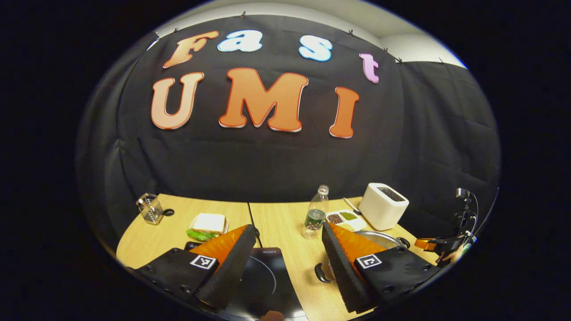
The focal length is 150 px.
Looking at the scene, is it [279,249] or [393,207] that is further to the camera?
[393,207]

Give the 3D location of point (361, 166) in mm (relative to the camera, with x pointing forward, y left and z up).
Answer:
(708, -421, -29)

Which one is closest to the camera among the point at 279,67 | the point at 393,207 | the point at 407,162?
the point at 393,207

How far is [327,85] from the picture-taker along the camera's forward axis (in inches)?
21.21

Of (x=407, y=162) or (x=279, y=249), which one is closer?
(x=279, y=249)

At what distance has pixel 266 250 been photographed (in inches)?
12.73

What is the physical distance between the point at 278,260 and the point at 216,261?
1.031 ft

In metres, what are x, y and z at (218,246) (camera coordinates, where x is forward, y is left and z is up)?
(0.088, 0.055, -0.079)

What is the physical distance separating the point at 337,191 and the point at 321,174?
0.569 feet

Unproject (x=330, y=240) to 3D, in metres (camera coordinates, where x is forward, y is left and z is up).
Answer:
(0.106, -0.040, -0.080)

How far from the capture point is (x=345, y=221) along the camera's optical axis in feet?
1.723

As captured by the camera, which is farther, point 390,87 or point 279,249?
point 390,87

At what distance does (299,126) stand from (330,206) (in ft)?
1.517

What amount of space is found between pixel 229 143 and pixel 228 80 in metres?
0.303

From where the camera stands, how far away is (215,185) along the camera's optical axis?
581 mm

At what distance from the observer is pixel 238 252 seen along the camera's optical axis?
0.289 ft

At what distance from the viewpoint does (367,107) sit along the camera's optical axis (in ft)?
1.966

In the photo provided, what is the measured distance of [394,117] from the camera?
0.588 metres

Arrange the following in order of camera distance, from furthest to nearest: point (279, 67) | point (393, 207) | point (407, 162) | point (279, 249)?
point (407, 162), point (279, 67), point (393, 207), point (279, 249)

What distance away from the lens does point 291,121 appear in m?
0.553

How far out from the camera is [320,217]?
1.300 feet

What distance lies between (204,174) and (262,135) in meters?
0.321

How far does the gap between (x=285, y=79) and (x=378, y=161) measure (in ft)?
2.164
